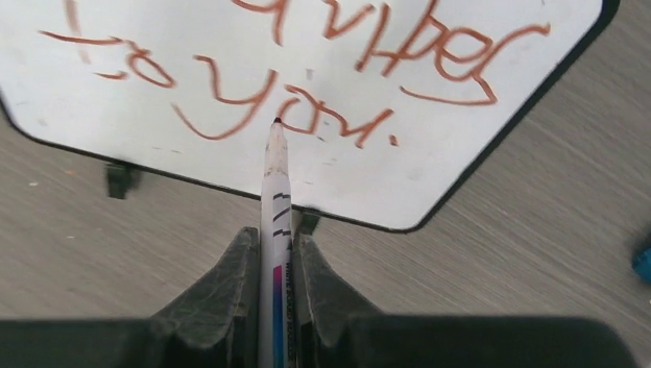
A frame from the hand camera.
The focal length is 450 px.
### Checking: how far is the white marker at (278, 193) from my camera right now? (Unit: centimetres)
Estimated at 15 centimetres.

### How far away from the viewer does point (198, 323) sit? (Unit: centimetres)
Roughly 7 centimetres from the viewpoint.

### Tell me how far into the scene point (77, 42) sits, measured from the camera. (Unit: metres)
The depth is 0.23 metres.

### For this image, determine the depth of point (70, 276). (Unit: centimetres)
Its depth is about 34 centimetres.

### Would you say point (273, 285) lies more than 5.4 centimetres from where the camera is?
yep

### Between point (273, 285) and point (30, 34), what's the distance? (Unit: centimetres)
Straight line: 21 centimetres.

